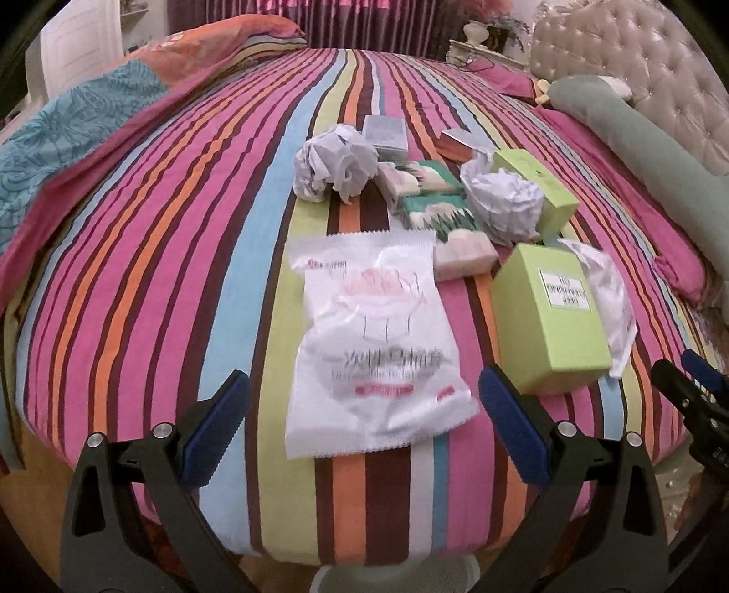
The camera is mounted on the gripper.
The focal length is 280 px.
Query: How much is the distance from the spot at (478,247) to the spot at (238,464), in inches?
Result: 8.0
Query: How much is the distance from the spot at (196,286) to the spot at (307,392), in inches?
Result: 4.5
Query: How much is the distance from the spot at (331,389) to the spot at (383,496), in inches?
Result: 2.6
